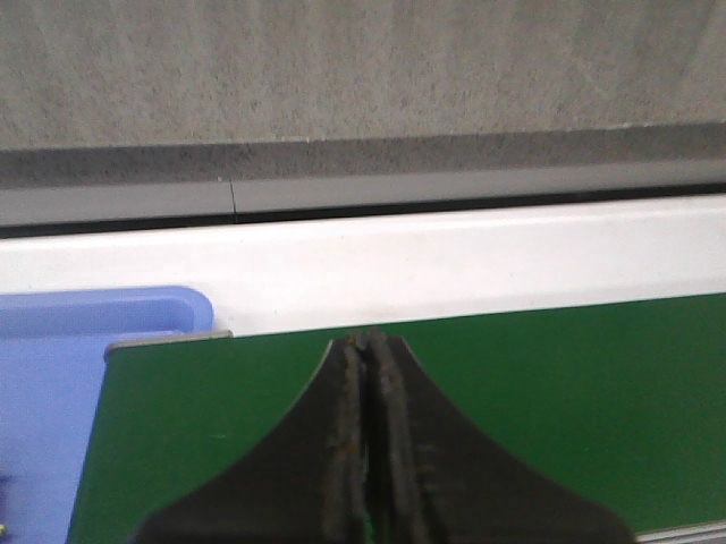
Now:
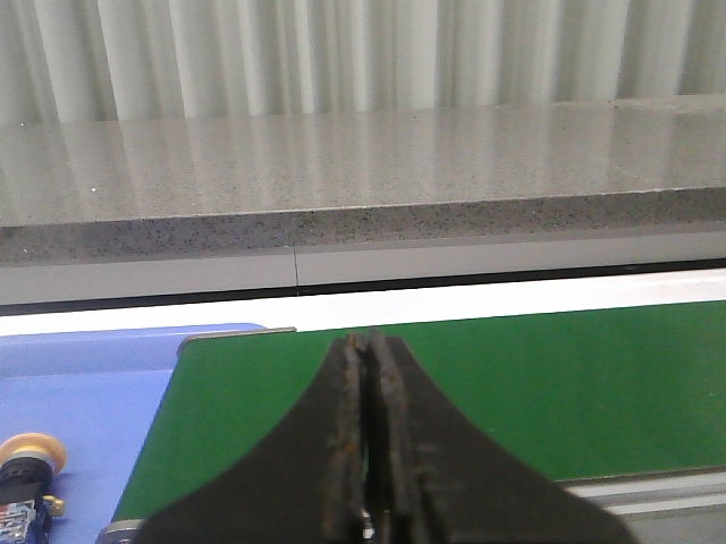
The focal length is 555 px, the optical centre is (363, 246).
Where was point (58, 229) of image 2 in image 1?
out of view
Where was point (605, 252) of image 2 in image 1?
[559, 182]
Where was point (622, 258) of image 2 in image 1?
[575, 188]
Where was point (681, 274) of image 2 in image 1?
[629, 208]
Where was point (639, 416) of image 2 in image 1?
[562, 469]
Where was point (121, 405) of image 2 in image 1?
[51, 383]
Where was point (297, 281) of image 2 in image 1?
[235, 207]
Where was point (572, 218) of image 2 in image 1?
[532, 152]
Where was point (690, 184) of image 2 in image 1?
[660, 118]
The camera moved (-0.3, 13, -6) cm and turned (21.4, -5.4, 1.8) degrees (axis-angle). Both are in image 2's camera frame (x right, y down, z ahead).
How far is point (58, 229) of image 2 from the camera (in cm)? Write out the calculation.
In image 1: out of view, so can't triangulate
Depth by eye ~ 53.1 cm
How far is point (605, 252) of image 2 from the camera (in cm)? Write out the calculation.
In image 1: (559, 182)
Lens distortion: small
With the camera's turn undone = (559, 182) rotated by (-21.4, 5.4, -1.8) degrees = (628, 387)
Disparity in y = 387 - 252 = 135 px
Pixels from centre = 387 - 246 = 141 px
Depth = (focal length * move down - pixels from centre * move ahead) / disparity = (555 * 13 - 141 * (-6)) / 135 = (7215 - (-846)) / 135 = 8061 / 135 = 59.7 cm
